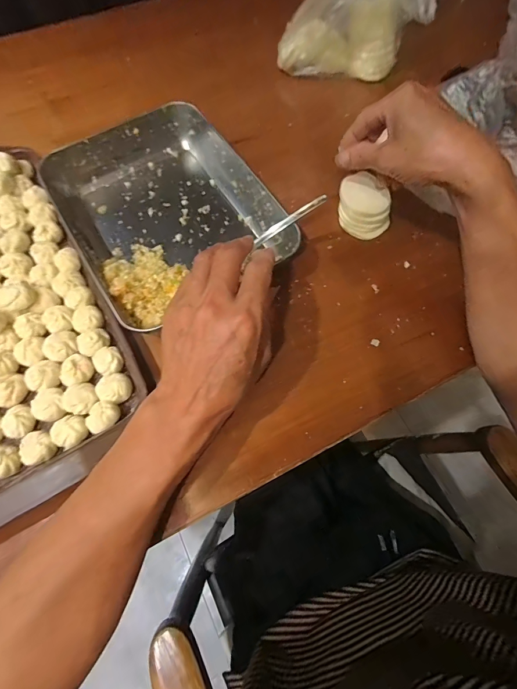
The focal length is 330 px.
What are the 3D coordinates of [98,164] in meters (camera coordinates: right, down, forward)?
(-0.192, -0.217, 0.392)

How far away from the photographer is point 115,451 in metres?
0.240

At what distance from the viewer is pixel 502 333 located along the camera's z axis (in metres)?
0.300

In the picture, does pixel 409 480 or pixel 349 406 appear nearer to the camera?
pixel 349 406

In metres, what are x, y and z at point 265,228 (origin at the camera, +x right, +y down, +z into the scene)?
(0.008, -0.133, 0.372)

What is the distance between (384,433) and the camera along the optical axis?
44.96 inches

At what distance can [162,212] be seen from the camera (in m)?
0.389

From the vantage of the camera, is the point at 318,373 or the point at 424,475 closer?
the point at 318,373

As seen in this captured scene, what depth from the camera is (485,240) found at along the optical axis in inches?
11.09

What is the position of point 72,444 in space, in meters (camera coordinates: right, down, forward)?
(-0.157, 0.085, 0.277)

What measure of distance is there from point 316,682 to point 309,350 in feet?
0.969

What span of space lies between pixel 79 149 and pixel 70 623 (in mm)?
443

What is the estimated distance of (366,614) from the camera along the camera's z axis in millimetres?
345

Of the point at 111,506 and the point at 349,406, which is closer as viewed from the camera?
the point at 111,506

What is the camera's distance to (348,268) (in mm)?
367

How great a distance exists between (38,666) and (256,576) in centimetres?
27.0

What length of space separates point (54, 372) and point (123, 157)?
0.904ft

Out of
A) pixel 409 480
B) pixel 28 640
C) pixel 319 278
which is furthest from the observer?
pixel 409 480

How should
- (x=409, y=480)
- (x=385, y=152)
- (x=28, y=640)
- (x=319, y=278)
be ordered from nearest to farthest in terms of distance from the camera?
(x=28, y=640), (x=385, y=152), (x=319, y=278), (x=409, y=480)

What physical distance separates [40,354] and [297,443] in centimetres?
25.6

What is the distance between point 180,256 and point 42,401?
0.196 m

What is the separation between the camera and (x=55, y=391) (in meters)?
0.292

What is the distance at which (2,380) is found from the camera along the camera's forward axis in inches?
11.53
